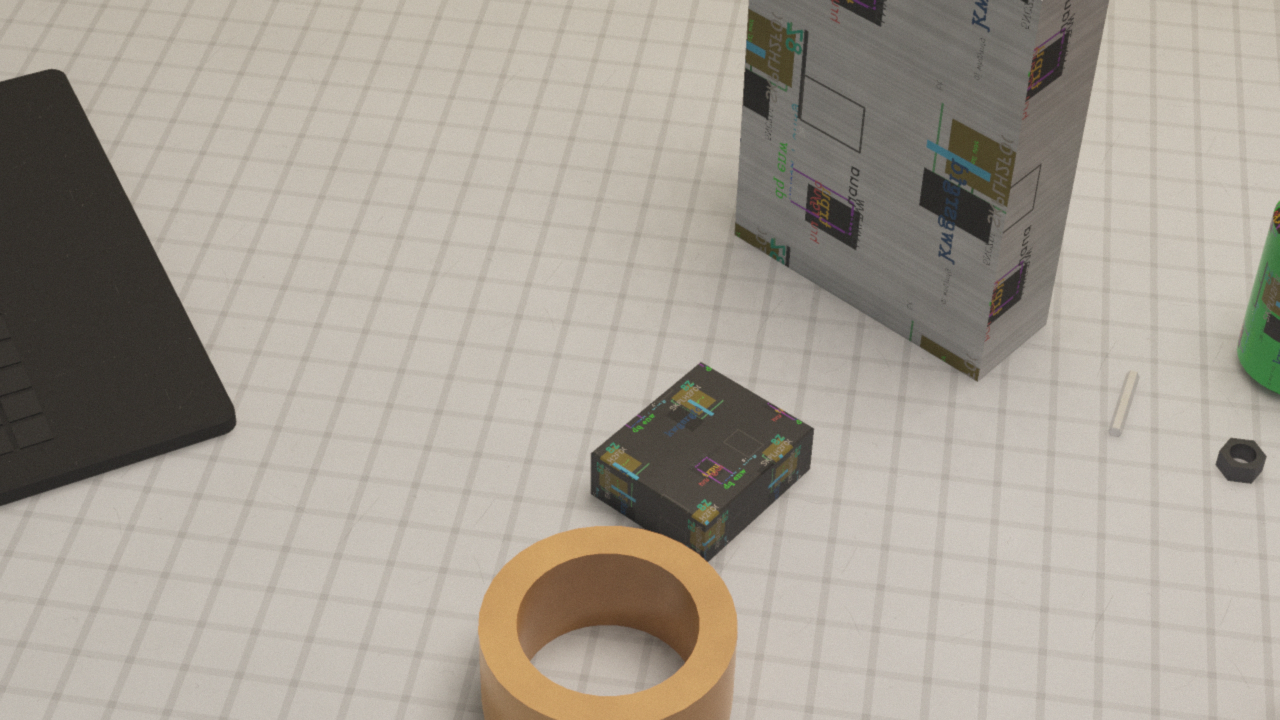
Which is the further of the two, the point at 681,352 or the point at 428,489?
the point at 681,352

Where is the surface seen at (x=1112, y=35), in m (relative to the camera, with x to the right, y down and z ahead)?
(0.277, -0.190, 1.318)

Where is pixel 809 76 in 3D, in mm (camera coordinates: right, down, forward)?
(81, -136, 1077)

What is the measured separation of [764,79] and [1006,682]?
32.0 cm

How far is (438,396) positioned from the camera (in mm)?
1094

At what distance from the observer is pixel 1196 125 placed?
4.127ft

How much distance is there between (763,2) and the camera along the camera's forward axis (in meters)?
1.073

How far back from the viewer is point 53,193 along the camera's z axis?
1180mm

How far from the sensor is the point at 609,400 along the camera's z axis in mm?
1094

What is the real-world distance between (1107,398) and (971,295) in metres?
0.089

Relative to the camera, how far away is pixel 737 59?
1295mm

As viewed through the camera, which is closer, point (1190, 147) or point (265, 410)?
point (265, 410)

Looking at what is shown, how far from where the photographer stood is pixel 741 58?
129.6 cm

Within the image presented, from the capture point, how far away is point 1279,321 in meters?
1.071

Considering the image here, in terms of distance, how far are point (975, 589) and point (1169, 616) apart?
8.6 centimetres

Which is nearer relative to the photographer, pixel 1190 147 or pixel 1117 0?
pixel 1190 147

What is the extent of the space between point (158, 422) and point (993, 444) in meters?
0.396
